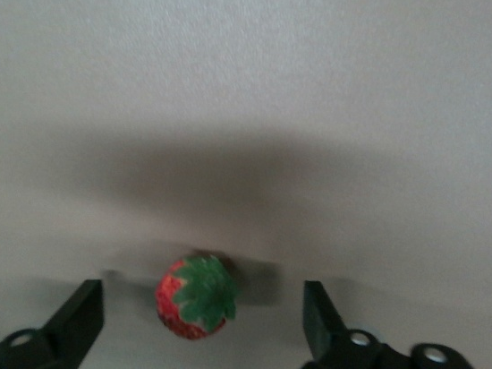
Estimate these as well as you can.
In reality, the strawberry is 0.03 m wide.
